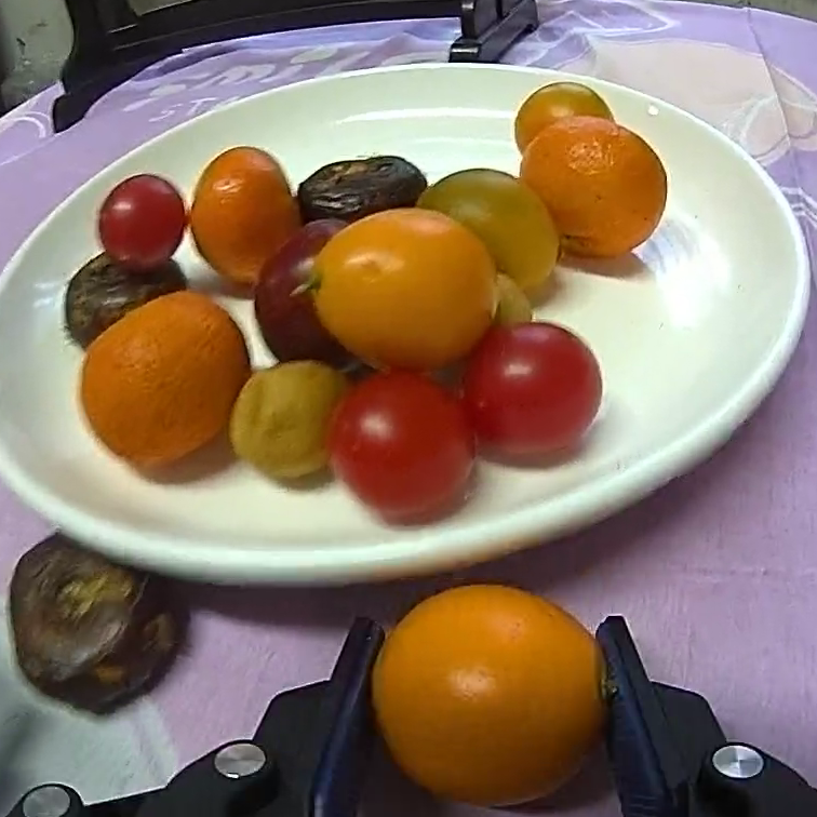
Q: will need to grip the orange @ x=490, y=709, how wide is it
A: 3.6 cm.
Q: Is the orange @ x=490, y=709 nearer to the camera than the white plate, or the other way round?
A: The orange.
